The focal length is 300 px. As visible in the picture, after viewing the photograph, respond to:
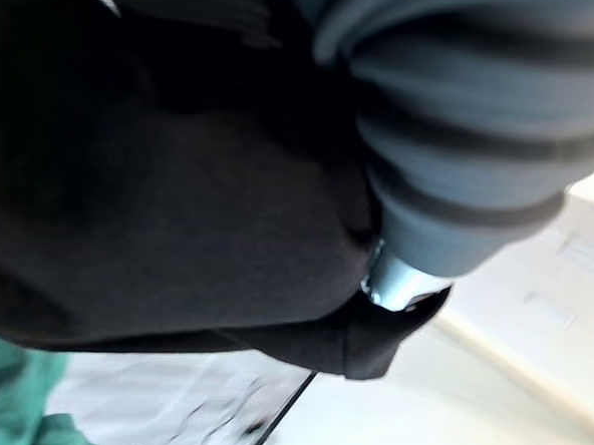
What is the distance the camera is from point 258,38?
0.280 feet

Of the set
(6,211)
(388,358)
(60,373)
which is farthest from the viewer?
(60,373)

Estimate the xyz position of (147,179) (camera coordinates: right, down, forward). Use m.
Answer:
(-0.035, -0.010, 0.073)

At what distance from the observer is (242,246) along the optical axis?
0.252 ft

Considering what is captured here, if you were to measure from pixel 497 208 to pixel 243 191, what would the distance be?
0.192ft

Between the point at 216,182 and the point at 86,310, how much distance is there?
0.046 metres

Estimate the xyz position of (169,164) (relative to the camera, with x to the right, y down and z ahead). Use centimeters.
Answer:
(-3.0, -1.4, 7.4)

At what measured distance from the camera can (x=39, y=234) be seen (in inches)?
2.72

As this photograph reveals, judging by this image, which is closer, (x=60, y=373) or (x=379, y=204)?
(x=379, y=204)

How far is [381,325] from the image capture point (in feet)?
0.346

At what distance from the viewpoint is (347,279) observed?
0.086 metres

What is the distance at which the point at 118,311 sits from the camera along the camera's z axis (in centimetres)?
8.0

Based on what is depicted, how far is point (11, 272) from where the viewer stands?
0.071m

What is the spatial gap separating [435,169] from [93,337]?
9.5 cm

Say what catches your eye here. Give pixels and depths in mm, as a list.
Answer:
- black cloth [168, 206]: 74 mm

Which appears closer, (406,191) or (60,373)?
(406,191)

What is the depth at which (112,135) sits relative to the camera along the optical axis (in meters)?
0.073

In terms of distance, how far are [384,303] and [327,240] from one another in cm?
3.9
